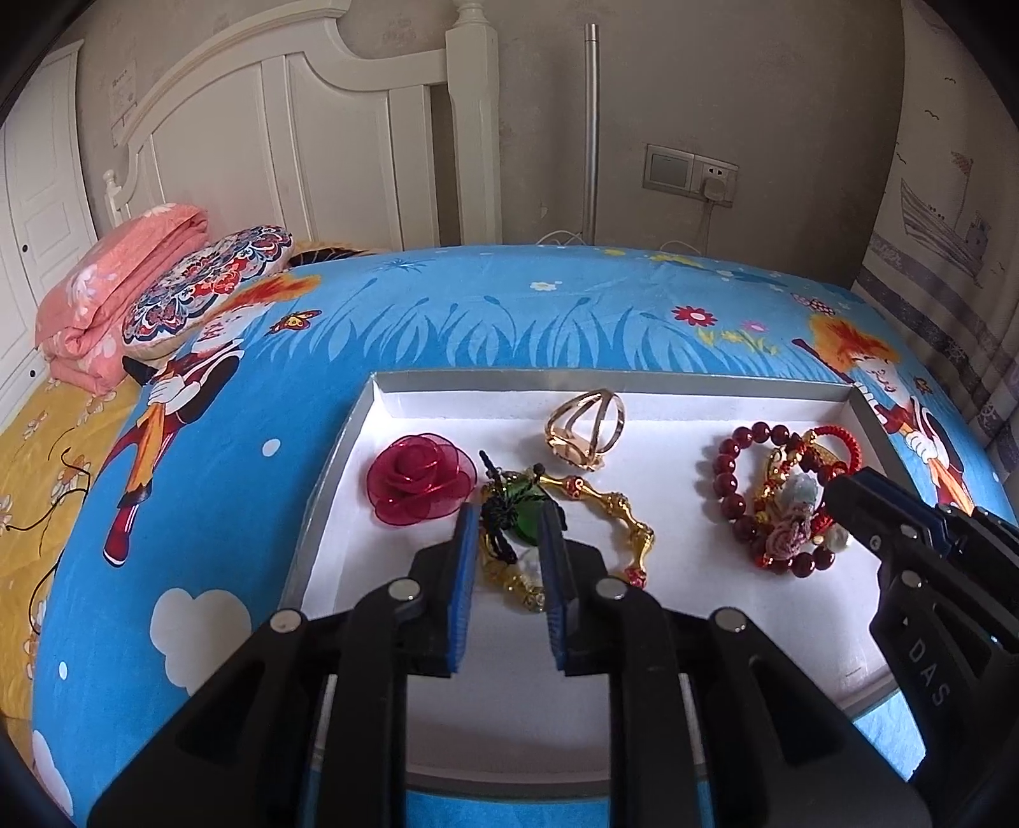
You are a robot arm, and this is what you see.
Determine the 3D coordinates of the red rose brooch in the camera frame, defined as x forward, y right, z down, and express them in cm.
(15.3, -3.4, 2.4)

